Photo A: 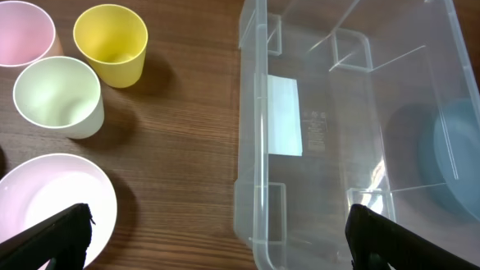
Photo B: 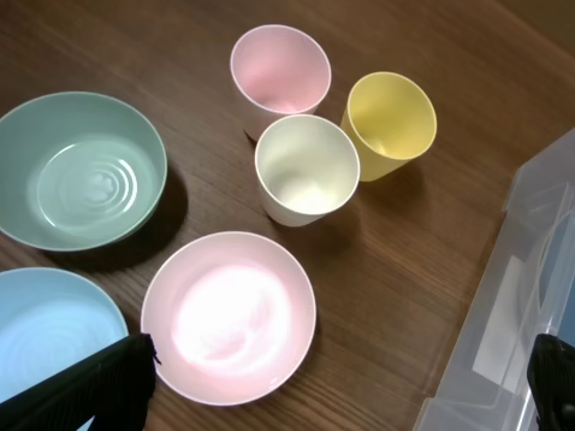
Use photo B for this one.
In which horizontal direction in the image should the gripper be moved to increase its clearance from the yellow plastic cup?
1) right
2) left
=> 2)
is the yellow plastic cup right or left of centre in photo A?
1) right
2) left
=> 2)
